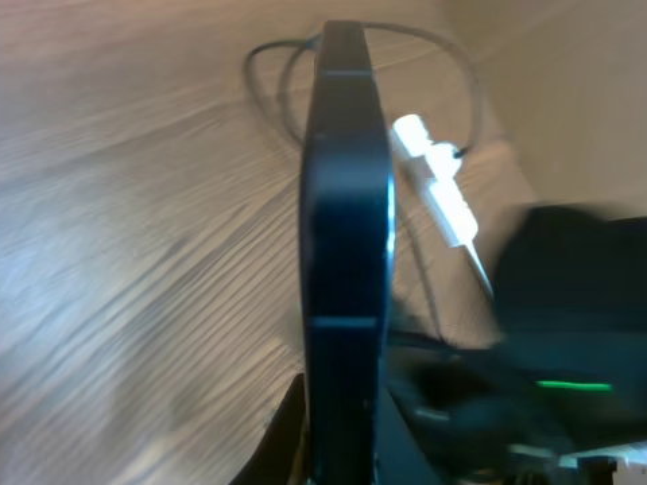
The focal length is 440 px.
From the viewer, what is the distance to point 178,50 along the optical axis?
440mm

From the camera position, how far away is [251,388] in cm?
38.5

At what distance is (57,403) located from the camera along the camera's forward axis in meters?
0.30

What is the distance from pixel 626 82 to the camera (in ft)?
2.47

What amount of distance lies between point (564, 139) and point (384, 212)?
954 millimetres

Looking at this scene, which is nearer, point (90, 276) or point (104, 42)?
point (90, 276)

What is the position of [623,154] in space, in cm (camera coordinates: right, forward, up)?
(57.5, 80.0, 16.9)

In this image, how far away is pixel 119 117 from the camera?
381mm

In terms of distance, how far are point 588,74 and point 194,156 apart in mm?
750

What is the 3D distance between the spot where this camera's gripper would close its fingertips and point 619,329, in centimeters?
7.6

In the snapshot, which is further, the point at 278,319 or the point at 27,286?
the point at 278,319

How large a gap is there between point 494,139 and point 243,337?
2.288 ft

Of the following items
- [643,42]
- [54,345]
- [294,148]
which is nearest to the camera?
[54,345]

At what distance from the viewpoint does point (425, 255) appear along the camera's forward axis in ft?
1.99

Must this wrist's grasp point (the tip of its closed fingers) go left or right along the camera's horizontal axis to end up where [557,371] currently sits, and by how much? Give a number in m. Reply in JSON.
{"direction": "right", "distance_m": 0.071}

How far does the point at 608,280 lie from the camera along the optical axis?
117 mm

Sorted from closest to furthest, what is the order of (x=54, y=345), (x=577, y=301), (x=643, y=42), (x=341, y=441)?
(x=341, y=441) < (x=577, y=301) < (x=54, y=345) < (x=643, y=42)

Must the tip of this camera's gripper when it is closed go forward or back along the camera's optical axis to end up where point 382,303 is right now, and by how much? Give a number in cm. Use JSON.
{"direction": "back", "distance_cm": 4.0}

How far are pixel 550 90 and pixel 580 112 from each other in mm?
71

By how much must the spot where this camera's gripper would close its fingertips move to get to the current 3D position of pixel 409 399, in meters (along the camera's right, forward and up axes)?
(0.036, 0.111, -0.041)

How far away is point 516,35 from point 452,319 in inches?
23.35

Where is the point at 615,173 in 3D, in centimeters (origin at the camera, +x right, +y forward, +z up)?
(57.3, 82.0, 13.6)

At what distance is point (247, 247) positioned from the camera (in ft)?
1.40

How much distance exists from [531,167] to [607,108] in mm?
178

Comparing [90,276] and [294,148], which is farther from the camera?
[294,148]

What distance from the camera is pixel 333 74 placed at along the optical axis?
77 millimetres

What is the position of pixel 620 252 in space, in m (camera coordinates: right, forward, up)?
(0.085, 0.120, -0.003)
